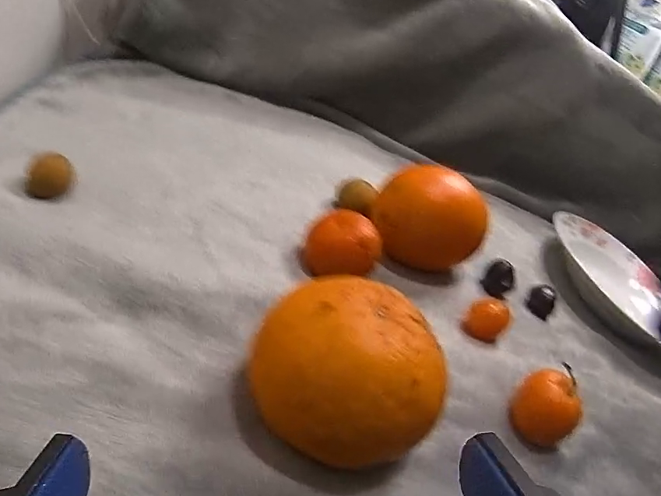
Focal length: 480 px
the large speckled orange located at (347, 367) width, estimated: 6.7 centimeters
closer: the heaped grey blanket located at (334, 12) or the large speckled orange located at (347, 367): The large speckled orange
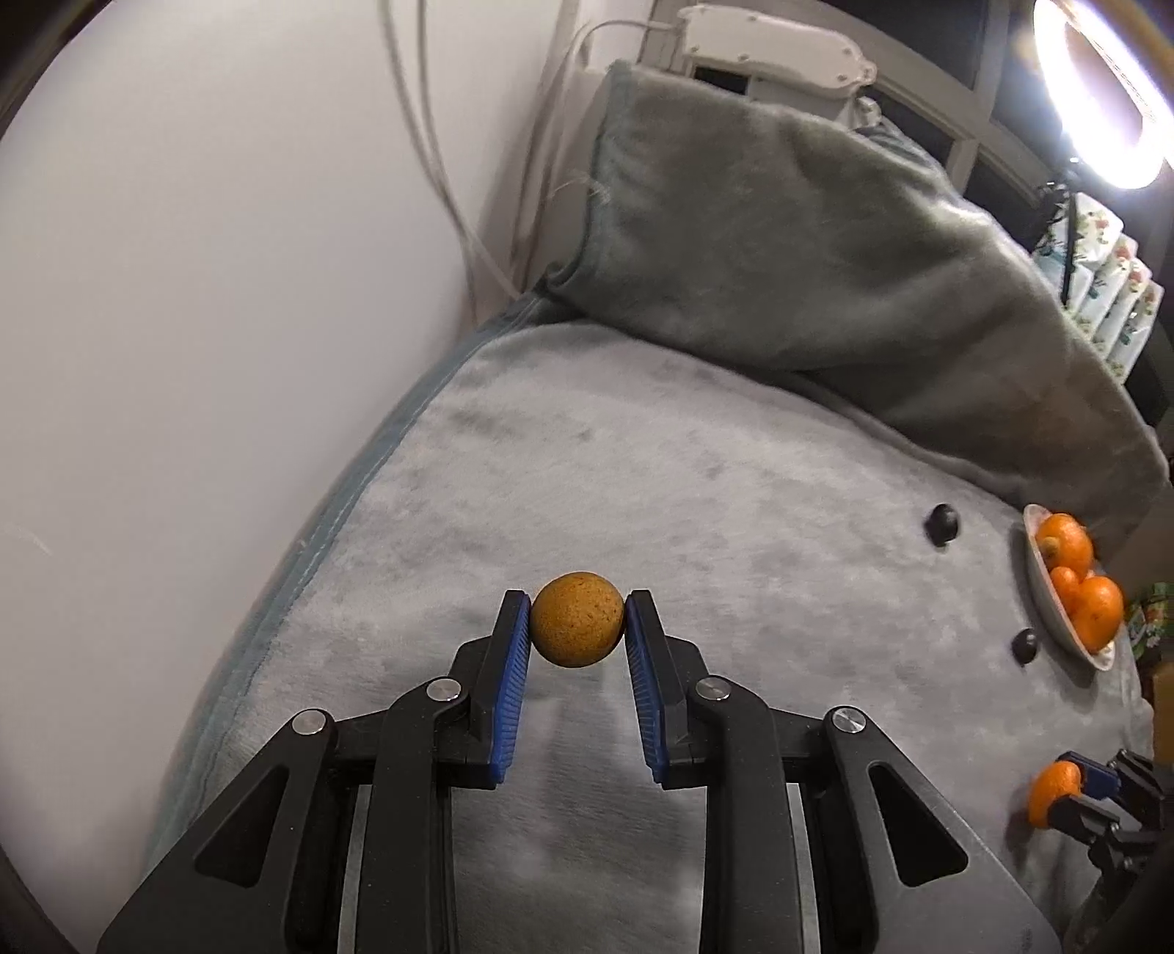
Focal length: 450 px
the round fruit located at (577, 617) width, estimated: 2.3 centimeters
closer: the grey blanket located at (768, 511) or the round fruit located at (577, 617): The round fruit
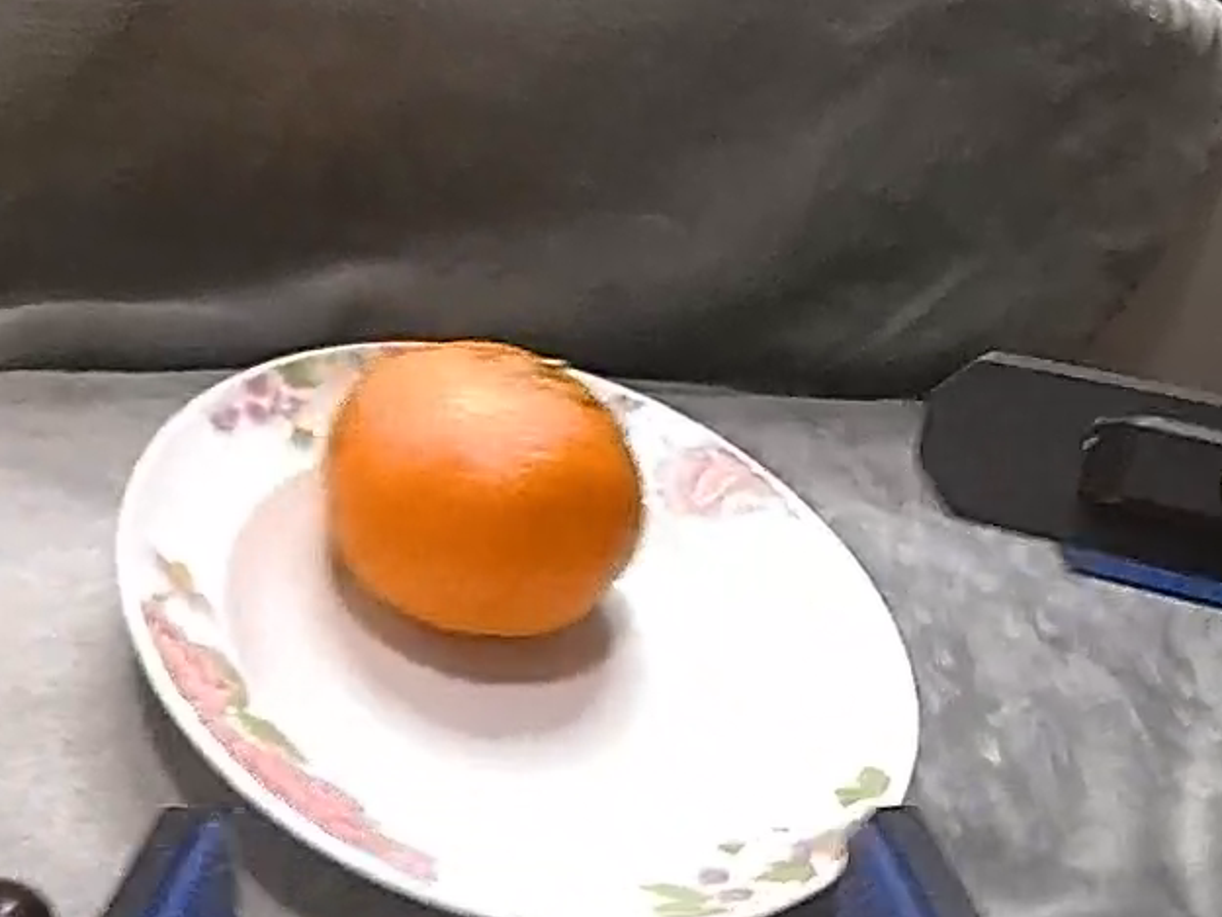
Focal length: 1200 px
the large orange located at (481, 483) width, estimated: 6.8 centimeters
